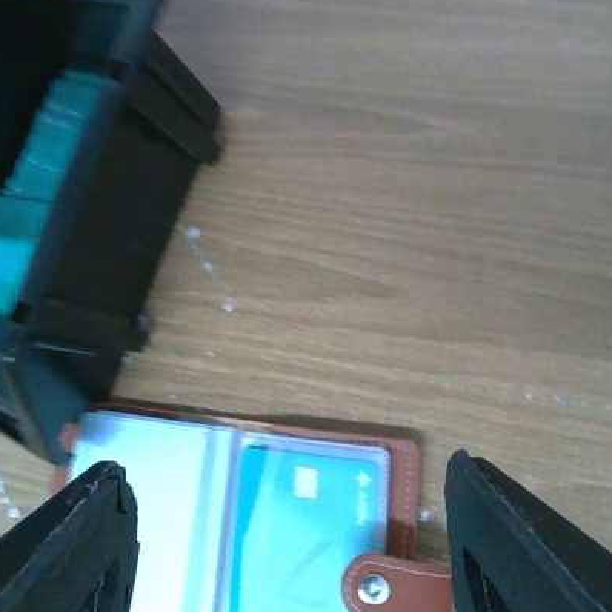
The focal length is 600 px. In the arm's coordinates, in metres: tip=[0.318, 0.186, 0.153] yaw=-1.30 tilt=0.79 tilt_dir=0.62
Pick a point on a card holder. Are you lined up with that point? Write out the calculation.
Card holder: pixel (271, 522)
Where the gripper would land if lowered straight down: (412, 470)
Error right in the picture ≈ -0.053 m
Error up in the picture ≈ -0.019 m
Picture right, in the arm's axes = (cos(yaw), sin(yaw)) = (cos(-1.30), sin(-1.30)) = (0.267, -0.964)
Picture up, in the arm's axes = (-sin(yaw), cos(yaw)) = (0.964, 0.267)
Move = error right × picture right + error up × picture up = -0.053 × (0.267, -0.964) + (-0.019) × (0.964, 0.267) = (-0.032, 0.046) m
Target = tip + move = (0.318, 0.186) + (-0.032, 0.046) = (0.286, 0.232) m
Distance to move = √((-0.032)² + 0.046²) = 0.056 m
Lined up (within 0.02 m)? 0.056 ≥ 0.02, so no
